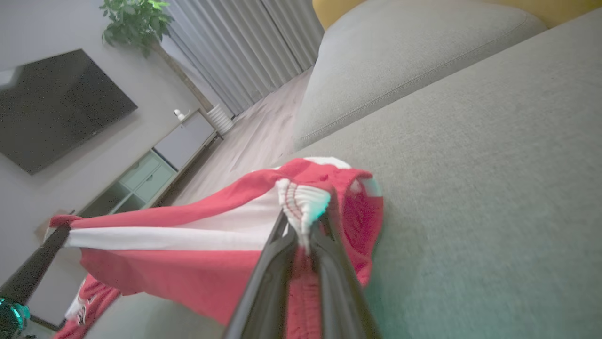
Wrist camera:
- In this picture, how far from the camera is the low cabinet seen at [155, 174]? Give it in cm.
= 214.3
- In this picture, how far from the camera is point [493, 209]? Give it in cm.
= 14.1
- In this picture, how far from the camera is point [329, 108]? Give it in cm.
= 55.2
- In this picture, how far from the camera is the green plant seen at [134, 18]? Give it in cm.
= 248.5
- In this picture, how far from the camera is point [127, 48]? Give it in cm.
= 266.4
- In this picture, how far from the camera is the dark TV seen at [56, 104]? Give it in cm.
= 184.3
